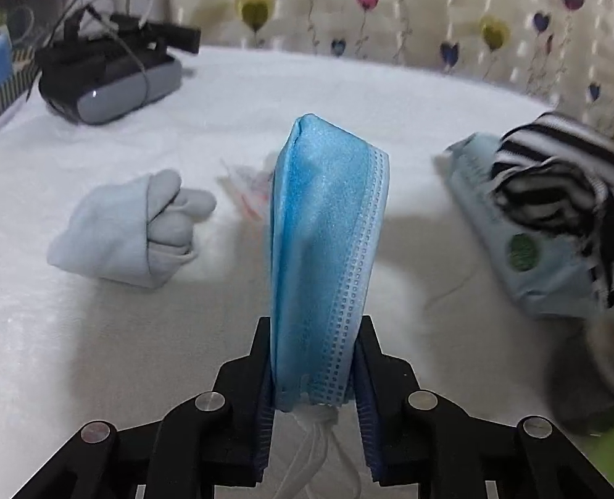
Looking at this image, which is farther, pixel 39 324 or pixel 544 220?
pixel 39 324

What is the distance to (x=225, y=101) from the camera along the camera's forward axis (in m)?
0.347

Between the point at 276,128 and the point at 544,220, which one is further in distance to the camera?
the point at 276,128

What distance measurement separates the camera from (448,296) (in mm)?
217

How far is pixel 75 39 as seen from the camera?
25.8 cm

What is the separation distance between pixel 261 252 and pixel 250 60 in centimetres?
30.7

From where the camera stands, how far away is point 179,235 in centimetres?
18.9

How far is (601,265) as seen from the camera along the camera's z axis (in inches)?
3.92

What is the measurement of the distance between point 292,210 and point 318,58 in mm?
417

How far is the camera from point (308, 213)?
0.101 meters

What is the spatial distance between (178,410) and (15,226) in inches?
8.91

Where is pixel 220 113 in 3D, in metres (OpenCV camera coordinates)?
(-0.081, -0.125, 0.330)

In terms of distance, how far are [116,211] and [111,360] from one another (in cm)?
7.4

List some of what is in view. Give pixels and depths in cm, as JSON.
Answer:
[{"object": "folded blue face mask", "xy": [325, 255], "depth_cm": 10.1}, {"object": "grey rolled sock", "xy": [132, 230], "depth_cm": 17.6}, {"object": "white counter", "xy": [3, 365], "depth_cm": 14.6}]

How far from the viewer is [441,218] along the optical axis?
0.265 meters

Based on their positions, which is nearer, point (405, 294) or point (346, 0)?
point (405, 294)

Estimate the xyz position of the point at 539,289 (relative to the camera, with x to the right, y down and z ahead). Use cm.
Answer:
(13.7, 2.6, 19.4)

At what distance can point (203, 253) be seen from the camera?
21.8 centimetres
